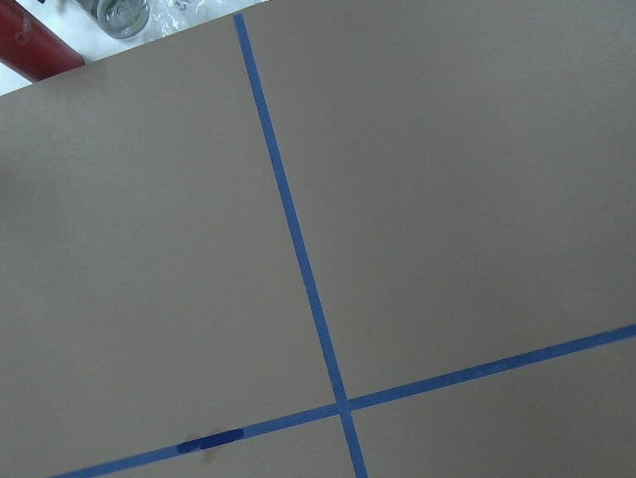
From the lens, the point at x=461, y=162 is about 47.2 centimetres away.
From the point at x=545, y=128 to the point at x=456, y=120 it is 7.8 centimetres.
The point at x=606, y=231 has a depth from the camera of 44.8 centimetres.
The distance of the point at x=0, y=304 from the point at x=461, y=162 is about 46.7 centimetres.
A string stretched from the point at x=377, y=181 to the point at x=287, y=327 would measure 15.7 centimetres.
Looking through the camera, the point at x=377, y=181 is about 48.0 centimetres away.
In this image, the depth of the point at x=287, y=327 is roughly 47.2 centimetres.
